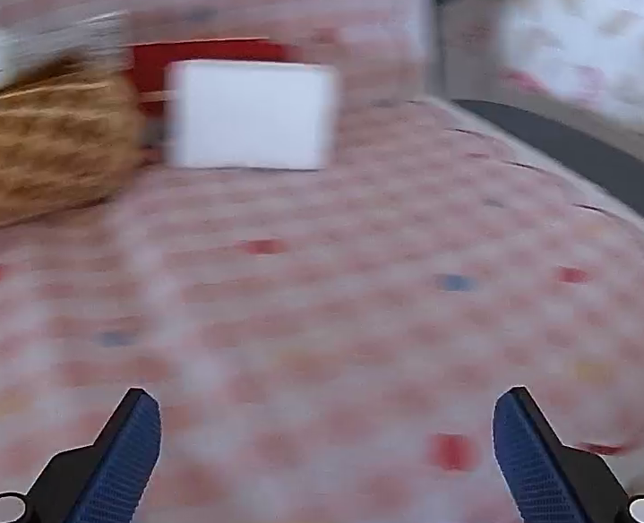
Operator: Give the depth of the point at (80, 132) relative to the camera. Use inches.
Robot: Somewhere near 11.2 in.
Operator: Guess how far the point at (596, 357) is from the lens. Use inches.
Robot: About 9.6 in.
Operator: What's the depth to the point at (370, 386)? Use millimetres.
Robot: Roughly 218 mm from the viewpoint.
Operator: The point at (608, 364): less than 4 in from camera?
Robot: No
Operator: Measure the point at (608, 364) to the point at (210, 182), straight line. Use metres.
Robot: approx 0.257 m
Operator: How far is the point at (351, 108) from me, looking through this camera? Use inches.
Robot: It's 18.9 in away.
